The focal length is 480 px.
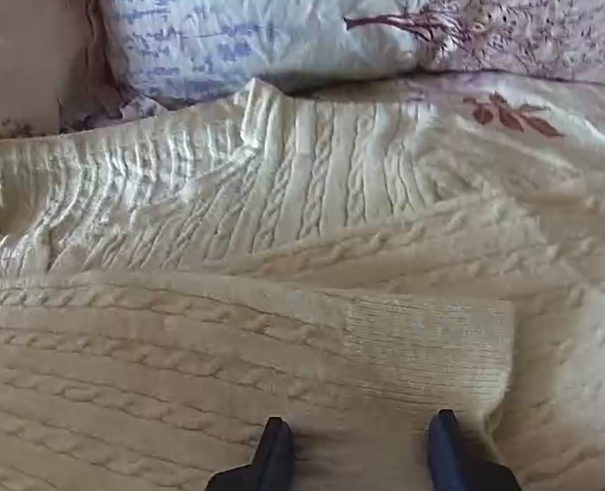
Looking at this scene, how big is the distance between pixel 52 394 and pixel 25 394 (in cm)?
1.3

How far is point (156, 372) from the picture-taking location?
127 millimetres

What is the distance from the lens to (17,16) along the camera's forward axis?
0.645 feet

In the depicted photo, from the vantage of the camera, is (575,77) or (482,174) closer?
(482,174)

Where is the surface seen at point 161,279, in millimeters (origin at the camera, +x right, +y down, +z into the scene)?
(-44, 10, 145)

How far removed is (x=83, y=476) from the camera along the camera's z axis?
0.11m

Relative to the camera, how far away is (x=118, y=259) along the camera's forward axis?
0.619ft

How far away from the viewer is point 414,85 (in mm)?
237

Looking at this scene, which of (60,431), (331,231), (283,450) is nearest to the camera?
(283,450)

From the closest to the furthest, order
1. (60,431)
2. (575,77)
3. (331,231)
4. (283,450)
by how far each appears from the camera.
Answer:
(283,450)
(60,431)
(331,231)
(575,77)

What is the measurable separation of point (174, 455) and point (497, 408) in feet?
0.27

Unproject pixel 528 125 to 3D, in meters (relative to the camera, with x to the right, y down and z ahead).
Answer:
(0.104, -0.060, 0.202)

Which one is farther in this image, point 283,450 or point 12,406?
point 12,406

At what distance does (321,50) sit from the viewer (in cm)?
22.0

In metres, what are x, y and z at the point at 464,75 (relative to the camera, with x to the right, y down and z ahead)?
(0.085, -0.095, 0.238)

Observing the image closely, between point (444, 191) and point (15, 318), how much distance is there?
0.16m

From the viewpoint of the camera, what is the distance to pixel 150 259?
0.18 metres

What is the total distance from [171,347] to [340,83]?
0.567ft

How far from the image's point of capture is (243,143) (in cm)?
22.4

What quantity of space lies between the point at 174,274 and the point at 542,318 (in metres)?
0.11

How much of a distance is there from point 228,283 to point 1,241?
16.7 centimetres

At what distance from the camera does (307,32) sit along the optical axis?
0.21 meters

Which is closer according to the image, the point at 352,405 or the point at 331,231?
the point at 352,405
